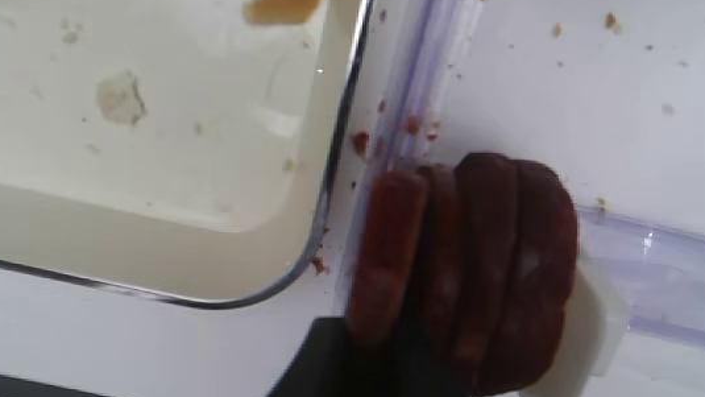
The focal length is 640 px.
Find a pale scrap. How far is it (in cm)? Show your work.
Pixel: (120, 99)
Edges: (113, 76), (126, 125)
Span in the image = sqrt((126 - 113)**2 + (125 - 76)**2) = 51 px
Actual span ~ 1.3 cm
Distance = focal length * actual span / span in the image = 640 * 1.3 / 51 = 16.3 cm
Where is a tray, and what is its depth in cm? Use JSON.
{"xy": [142, 172], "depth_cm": 18.0}
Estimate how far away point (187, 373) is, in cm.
20.9
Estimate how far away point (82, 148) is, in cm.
17.7
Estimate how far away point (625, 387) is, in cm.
20.8
